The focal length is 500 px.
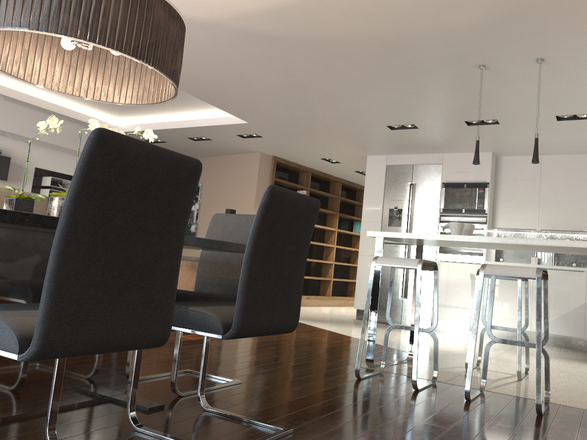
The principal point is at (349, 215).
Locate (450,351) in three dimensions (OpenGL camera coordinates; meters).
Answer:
(0.99, -1.34, -4.94)

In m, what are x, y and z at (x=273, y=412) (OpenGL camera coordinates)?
(-0.35, -0.91, -2.33)

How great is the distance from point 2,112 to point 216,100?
10.1 feet

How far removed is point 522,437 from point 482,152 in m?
5.16

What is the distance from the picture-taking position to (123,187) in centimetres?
129

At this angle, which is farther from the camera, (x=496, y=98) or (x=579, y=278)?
(x=579, y=278)

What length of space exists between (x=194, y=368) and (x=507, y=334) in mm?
4592

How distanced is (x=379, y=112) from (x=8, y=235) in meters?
4.33

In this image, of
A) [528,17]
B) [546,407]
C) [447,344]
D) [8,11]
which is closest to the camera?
[8,11]

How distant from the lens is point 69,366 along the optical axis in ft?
6.94

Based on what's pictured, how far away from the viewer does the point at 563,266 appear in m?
6.85

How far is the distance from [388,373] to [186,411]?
65.1 inches

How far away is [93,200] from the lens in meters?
1.23

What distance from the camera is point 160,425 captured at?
2009 mm

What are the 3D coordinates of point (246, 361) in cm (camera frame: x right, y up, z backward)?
(-71, -101, -348)

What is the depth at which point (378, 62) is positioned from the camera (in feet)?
14.3

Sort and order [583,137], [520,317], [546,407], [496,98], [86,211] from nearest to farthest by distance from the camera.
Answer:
[86,211], [546,407], [520,317], [496,98], [583,137]

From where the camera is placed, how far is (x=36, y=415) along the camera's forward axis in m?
2.00

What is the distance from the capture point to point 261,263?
6.07ft

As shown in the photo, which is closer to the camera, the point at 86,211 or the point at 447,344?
the point at 86,211

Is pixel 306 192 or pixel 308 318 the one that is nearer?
pixel 308 318

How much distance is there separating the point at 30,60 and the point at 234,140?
555cm

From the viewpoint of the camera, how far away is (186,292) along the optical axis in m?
2.66
